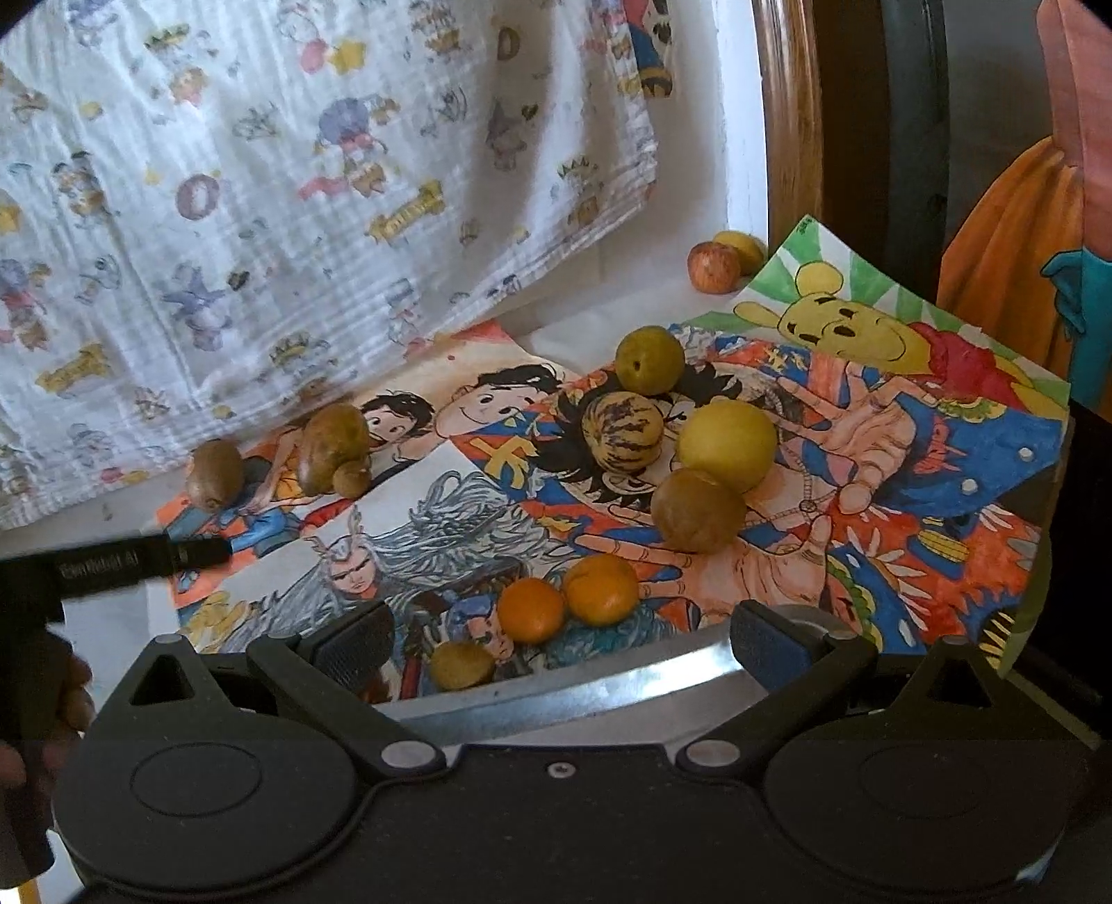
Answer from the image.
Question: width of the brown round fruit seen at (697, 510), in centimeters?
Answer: 4.9 centimeters.

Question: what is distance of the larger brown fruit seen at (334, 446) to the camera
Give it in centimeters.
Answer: 35.3 centimeters.

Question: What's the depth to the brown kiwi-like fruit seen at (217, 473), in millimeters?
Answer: 348 millimeters.

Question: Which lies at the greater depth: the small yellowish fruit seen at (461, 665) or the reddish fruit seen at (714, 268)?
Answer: The reddish fruit.

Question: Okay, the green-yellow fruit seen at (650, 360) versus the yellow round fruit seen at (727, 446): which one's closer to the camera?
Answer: The yellow round fruit.

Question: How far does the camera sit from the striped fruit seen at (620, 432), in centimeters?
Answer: 31.4 centimeters.

